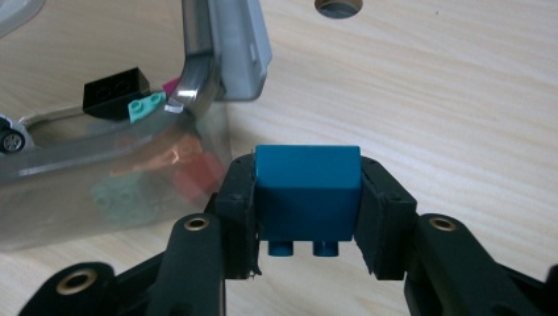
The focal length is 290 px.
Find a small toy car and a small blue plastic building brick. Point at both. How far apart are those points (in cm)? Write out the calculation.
Small toy car: pixel (16, 141), depth ≈ 20.6 cm
Small blue plastic building brick: pixel (307, 195), depth ≈ 8.7 cm
Offset in the image plane ≈ 20.0 cm
Depth offset = 20.6 - 8.7 = 11.9 cm
Straight-line distance = √(offset in the image plane² + depth offset²) = √(20.0² + 11.9²) = 23.3 cm
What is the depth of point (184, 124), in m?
0.094
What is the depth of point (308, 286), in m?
0.184
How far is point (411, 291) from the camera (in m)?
0.069
